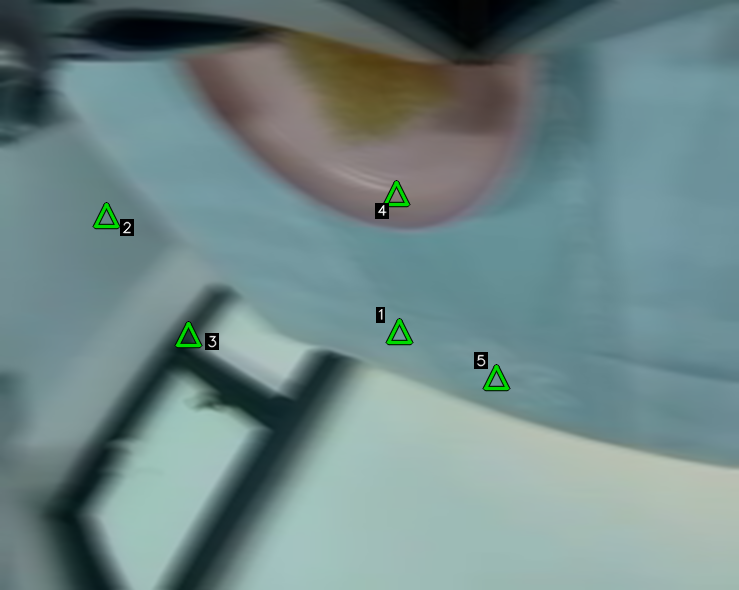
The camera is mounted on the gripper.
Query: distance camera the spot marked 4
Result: 266 millimetres.
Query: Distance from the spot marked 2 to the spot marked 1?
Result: 1477 millimetres.
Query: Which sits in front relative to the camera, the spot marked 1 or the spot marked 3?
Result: The spot marked 1.
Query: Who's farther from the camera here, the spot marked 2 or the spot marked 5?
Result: The spot marked 2.
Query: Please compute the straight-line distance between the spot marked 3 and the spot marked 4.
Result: 1678 millimetres.
